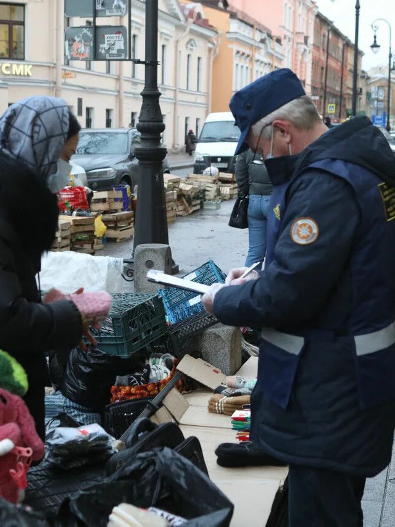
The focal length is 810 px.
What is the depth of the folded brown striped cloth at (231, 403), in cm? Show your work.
Endpoints: (207, 402), (249, 404)
Real span ~ 24.2 cm
Apparent span = sqrt((249 - 207)**2 + (404 - 402)**2) = 42 px
Depth = focal length * real span / apparent span = 810 * 24.2 / 42 = 466.7 cm
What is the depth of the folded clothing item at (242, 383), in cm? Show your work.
Endpoints: (225, 380), (255, 384)
Real span ~ 18.6 cm
Apparent span = sqrt((255 - 225)**2 + (384 - 380)**2) = 30 px
Depth = focal length * real span / apparent span = 810 * 18.6 / 30 = 502.2 cm
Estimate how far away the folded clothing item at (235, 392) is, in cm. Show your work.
Endpoints: (214, 390), (251, 393)
Real span ~ 22.0 cm
Apparent span = sqrt((251 - 214)**2 + (393 - 390)**2) = 37 px
Depth = focal length * real span / apparent span = 810 * 22.0 / 37 = 481.6 cm
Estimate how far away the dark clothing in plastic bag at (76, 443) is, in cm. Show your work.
Endpoints: (45, 448), (116, 442)
Real span ~ 29.9 cm
Apparent span = sqrt((116 - 45)**2 + (448 - 442)**2) = 71 px
Depth = focal length * real span / apparent span = 810 * 29.9 / 71 = 341.1 cm
